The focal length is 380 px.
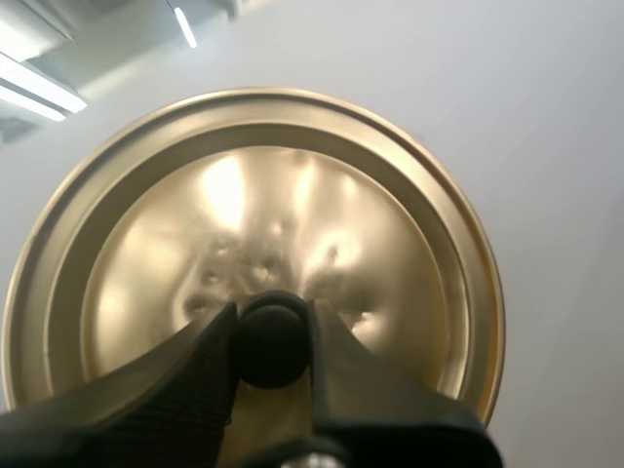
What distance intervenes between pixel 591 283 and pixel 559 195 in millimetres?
119

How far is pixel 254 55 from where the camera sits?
40.1 cm

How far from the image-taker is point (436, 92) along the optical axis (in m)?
0.397

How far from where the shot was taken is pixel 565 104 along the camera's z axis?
417mm

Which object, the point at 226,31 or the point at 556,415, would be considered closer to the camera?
the point at 226,31

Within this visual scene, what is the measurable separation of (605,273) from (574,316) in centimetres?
6.4

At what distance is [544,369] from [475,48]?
1.255 feet

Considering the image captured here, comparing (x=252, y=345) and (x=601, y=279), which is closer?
(x=252, y=345)

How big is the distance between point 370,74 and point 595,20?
0.259m

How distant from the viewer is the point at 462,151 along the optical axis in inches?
15.95

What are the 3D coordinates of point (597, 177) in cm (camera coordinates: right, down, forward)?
(32.3, -6.4, 43.6)

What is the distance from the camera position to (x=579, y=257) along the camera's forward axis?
1.459 feet

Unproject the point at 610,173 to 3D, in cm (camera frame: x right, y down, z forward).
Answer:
(34.1, -7.0, 43.8)

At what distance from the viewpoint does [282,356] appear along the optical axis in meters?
0.117

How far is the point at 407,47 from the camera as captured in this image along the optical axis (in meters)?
0.391

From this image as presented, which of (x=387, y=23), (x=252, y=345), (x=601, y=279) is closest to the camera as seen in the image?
(x=252, y=345)

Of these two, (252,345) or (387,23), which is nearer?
(252,345)

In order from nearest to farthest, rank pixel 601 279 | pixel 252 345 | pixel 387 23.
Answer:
pixel 252 345
pixel 387 23
pixel 601 279

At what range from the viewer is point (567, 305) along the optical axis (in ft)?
1.478

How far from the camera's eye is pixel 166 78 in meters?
0.402

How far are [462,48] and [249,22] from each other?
0.748 ft

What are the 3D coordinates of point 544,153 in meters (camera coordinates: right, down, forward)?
(0.252, -0.089, 0.420)

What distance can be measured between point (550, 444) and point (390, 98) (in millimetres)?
466
